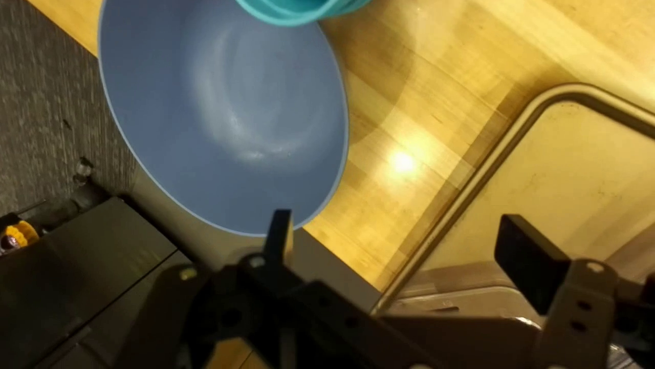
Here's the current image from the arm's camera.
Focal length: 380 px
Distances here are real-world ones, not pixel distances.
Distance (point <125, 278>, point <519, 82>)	1720 millimeters
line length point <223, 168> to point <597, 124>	344 millimeters
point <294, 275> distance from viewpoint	107 millimeters
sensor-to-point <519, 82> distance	303 millimeters
